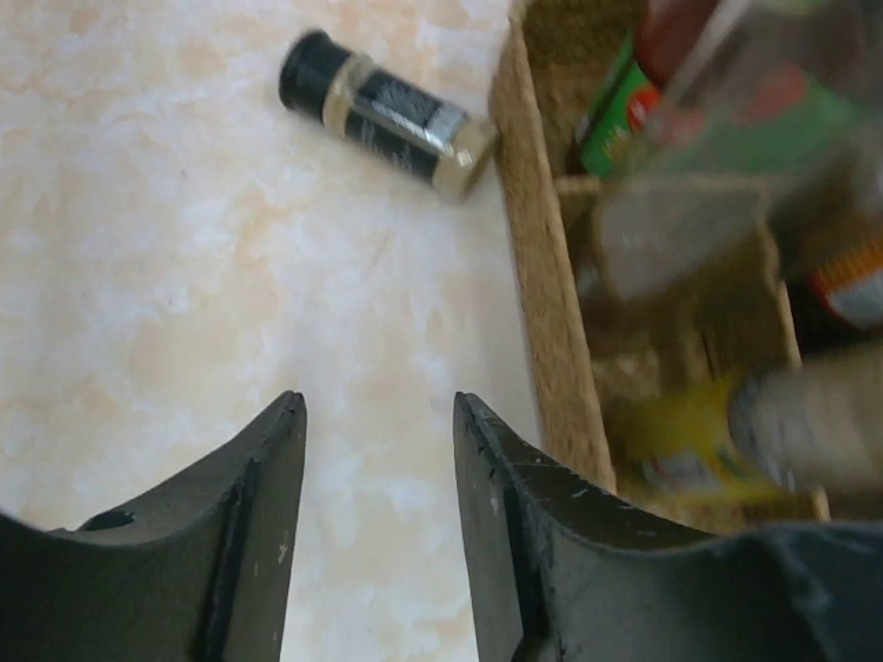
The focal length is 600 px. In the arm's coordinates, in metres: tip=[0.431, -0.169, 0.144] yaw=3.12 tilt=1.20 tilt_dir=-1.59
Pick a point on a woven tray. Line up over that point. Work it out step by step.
Woven tray: at (569, 33)
Going straight down, the gripper lands at: (372, 464)
Offset right in the image ~ 0.094 m
Offset up in the image ~ 0.202 m
Image right, in the arm's axes = (cos(yaw), sin(yaw)) = (cos(3.12), sin(3.12)) = (-1.000, 0.022)
Image up, in the arm's axes = (-sin(yaw), cos(yaw)) = (-0.022, -1.000)
Move = offset right * image right + offset up * image up = 0.094 * (-1.000, 0.022) + 0.202 * (-0.022, -1.000) = (-0.098, -0.200) m
New position = tip + move = (0.431, -0.169) + (-0.098, -0.200) = (0.333, -0.369) m
Length of the move = sqrt((-0.098)**2 + (-0.200)**2) = 0.223 m
Lined up to begin with (within 0.02 m)? 0.223 >= 0.02, so no
